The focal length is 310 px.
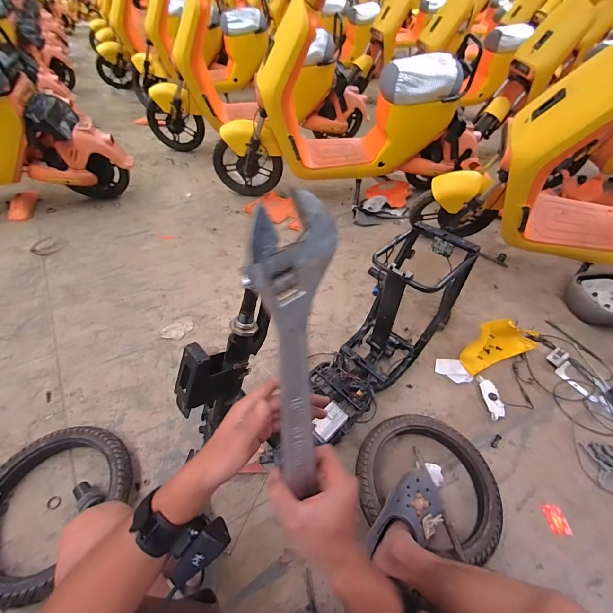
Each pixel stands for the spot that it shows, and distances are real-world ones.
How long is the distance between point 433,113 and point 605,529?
1661mm

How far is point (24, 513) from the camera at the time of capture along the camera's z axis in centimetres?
78.6

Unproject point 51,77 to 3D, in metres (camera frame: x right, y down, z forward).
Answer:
(-1.622, -1.458, 1.954)

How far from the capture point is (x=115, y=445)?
2.789 feet

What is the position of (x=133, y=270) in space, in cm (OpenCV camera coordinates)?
(-76.7, -16.0, 138.3)

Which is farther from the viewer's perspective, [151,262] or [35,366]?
[151,262]

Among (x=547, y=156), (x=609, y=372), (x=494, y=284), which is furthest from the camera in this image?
(x=494, y=284)

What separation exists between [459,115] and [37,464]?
2.121m

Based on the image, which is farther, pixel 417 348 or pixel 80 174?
pixel 80 174

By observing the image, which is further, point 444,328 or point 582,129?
point 444,328

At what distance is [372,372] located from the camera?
3.384 feet

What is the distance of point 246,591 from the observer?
0.716 meters

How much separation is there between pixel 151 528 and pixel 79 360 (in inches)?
38.12

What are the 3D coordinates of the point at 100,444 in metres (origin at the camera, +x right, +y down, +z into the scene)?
(-0.549, 0.369, 0.844)

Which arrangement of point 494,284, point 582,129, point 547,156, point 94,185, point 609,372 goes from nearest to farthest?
point 582,129
point 547,156
point 609,372
point 494,284
point 94,185

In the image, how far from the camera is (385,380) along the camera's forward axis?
1009mm

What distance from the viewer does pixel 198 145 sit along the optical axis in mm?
2229

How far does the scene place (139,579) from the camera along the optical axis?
1.116 feet

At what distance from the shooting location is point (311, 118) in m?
2.117

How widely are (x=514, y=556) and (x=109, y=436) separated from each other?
3.548ft

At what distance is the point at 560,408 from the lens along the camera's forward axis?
105.0cm

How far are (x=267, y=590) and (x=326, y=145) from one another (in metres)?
1.845

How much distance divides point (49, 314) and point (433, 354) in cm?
144.4
